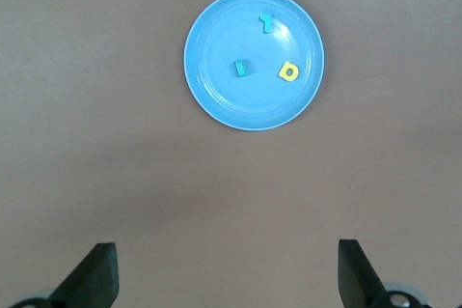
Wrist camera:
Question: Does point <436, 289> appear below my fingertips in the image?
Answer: Yes.

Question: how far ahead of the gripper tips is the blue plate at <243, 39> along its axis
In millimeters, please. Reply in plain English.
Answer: 389 mm more.

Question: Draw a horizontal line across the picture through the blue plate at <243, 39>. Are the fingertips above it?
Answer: No.

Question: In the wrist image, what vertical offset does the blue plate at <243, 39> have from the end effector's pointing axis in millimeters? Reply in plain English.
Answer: That's 129 mm up, gripper frame.

